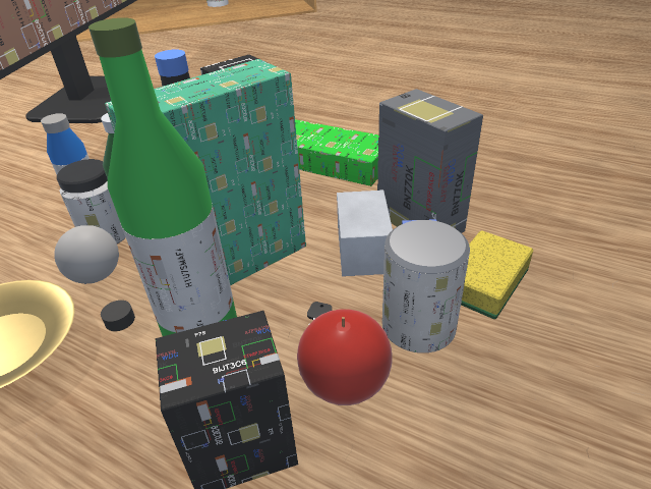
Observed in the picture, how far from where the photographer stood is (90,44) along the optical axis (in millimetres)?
1338

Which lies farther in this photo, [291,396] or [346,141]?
[346,141]

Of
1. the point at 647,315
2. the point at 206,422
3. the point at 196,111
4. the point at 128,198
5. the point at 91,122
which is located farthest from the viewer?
the point at 91,122

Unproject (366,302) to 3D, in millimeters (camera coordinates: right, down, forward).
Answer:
(44, 62, 544)

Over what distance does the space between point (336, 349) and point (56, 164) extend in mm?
472

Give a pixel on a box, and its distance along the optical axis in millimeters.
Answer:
(226, 401), 329 millimeters

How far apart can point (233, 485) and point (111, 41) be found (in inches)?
13.06

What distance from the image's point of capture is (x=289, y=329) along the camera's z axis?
518 mm

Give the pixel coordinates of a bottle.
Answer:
[160, 193]

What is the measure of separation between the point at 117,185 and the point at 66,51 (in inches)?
29.11

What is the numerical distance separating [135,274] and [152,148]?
0.27m

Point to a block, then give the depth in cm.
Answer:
(362, 231), 54.9 cm

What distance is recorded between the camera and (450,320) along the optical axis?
1.519ft

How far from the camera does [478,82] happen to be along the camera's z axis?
1.01 meters

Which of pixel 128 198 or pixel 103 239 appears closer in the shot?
pixel 128 198

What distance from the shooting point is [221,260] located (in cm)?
45.6

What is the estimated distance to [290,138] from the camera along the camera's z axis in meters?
0.53

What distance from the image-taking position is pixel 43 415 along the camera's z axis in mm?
451

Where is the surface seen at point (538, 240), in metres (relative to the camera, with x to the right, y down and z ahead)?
(0.258, -0.004, 0.611)

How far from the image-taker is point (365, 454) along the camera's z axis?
16.08 inches

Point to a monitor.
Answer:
[58,34]
